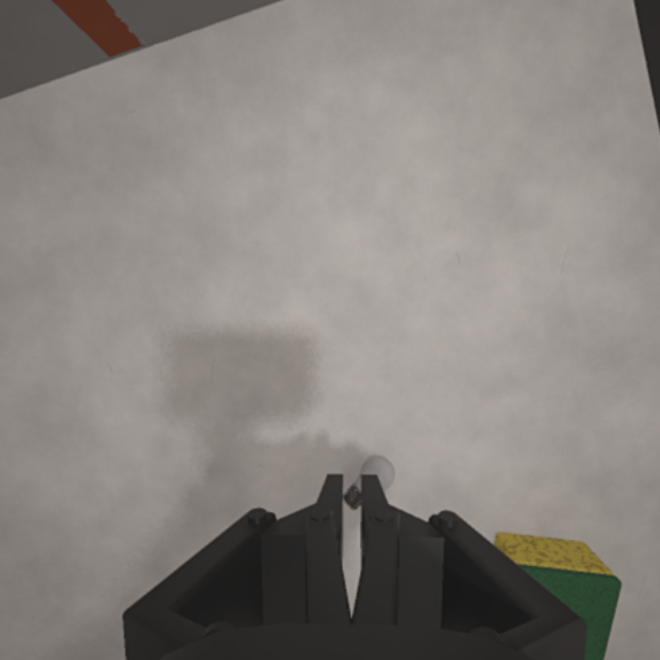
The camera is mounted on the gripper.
What's the camera's distance to point (315, 16) (millimeters)?
244
What's the camera's distance to the bulb @ (370, 468) (millimeters)?
256
What's the camera's distance to point (489, 268) (millimeters)?
257
What's the camera's distance to point (195, 144) (millimeters)?
256
What's the camera's distance to point (340, 387) (millimeters)?
270
What's the camera's distance to point (335, 305) (millimeters)?
264
Let me know the depth of point (303, 303). In millimeters, please.
264
